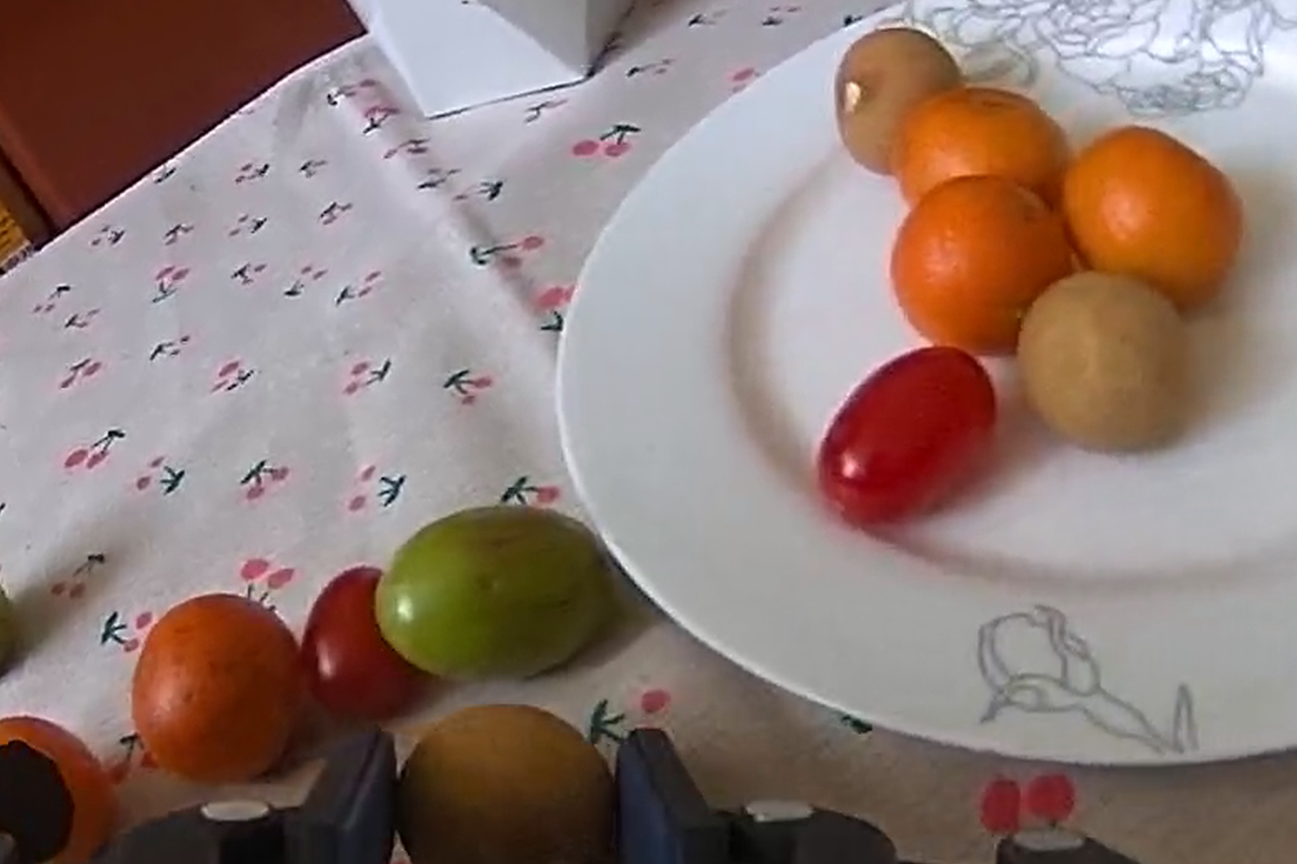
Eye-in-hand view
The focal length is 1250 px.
Which one is deeper in the image, the green fruit at (491, 590) or the brownish-green fruit at (500, 799)? The farther one is the green fruit.
Looking at the picture, what's the actual width of the green fruit at (491, 590)? roughly 3.6 cm
How wide is the red tomato at (908, 438), so I know how far to open the claw? Roughly 2.1 cm.
